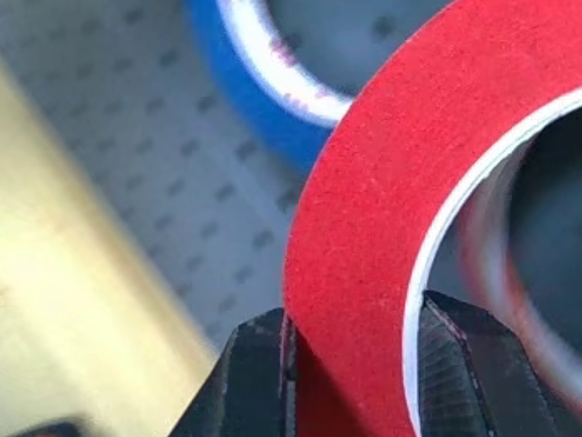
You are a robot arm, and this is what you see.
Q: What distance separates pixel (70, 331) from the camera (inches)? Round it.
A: 11 in
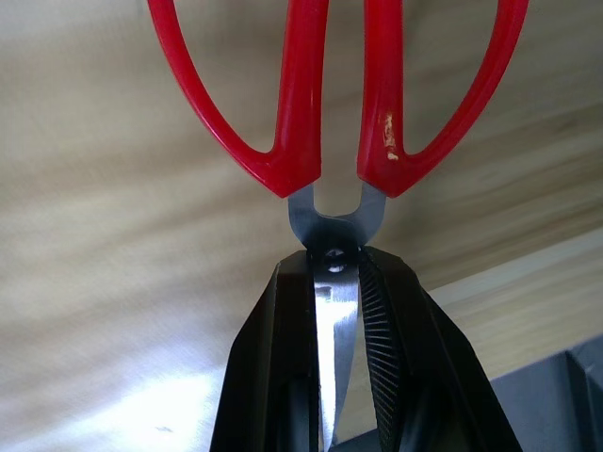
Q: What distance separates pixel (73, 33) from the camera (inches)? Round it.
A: 4 in
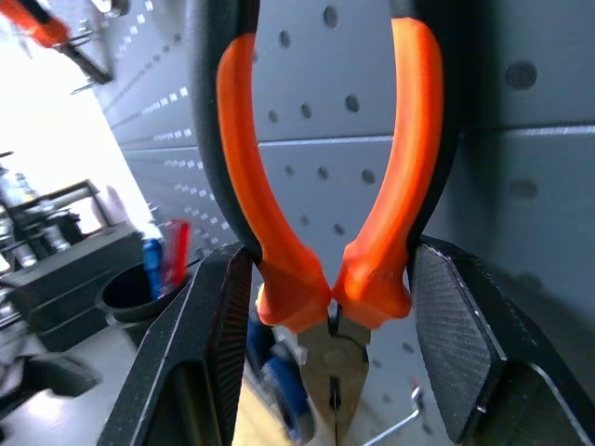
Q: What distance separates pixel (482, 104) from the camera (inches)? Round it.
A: 3 in
